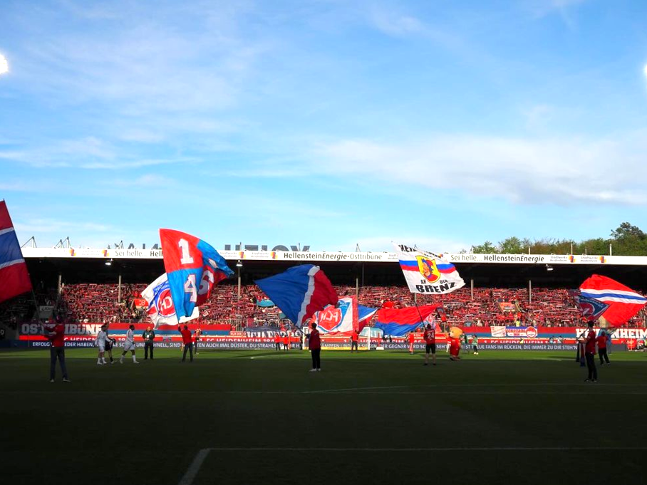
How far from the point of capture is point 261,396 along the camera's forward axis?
58.1ft

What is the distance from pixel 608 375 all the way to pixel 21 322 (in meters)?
52.8

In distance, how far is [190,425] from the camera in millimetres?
12619

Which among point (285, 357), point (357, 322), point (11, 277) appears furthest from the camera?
point (357, 322)

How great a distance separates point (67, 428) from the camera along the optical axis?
1229 cm

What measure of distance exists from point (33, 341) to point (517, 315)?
46.3 metres

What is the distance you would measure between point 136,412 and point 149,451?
441 centimetres

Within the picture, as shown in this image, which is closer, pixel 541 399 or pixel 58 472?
pixel 58 472

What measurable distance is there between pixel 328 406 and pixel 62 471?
753cm

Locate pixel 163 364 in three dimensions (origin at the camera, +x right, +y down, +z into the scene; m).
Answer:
(-7.24, 5.52, 32.70)

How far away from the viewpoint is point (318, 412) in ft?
47.9

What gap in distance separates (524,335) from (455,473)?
58702 mm

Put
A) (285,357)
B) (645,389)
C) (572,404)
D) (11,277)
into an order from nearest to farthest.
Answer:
(572,404), (645,389), (11,277), (285,357)

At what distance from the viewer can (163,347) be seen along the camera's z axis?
60473 millimetres

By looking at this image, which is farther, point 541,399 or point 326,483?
point 541,399

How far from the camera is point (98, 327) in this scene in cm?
6322

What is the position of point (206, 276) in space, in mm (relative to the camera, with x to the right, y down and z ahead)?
(-6097, 1782, 37557)

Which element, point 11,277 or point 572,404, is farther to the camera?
point 11,277

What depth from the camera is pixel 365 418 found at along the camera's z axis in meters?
13.6

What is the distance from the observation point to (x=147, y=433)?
38.5ft

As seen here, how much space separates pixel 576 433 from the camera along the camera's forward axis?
1183cm

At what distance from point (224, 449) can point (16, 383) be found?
1346 cm

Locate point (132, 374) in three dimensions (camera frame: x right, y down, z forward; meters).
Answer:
(-6.62, 4.61, 25.13)
